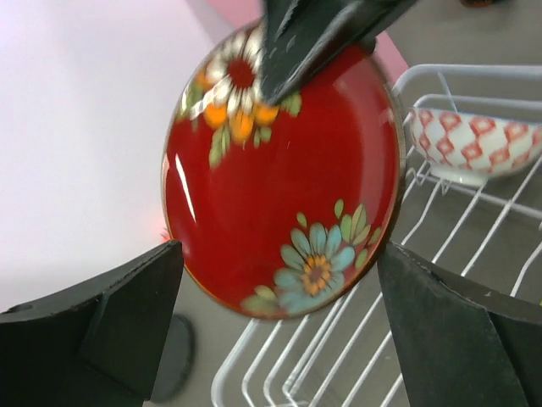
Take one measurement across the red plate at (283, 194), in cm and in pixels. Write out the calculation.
True span ≈ 12.3 cm
Edge pixels: (255, 316), (299, 92)
Apparent span = √((299 - 255)² + (316 - 92)²) = 228 px
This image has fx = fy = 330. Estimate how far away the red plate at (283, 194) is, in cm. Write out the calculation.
Depth = focal length · true span / apparent span = 330 · 12.3 / 228 = 17.8 cm
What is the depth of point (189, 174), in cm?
21.9
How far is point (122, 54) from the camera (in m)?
0.55
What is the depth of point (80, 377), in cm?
7.6
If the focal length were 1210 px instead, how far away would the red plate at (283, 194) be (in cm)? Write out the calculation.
Depth = focal length · true span / apparent span = 1210 · 12.3 / 228 = 65.3 cm
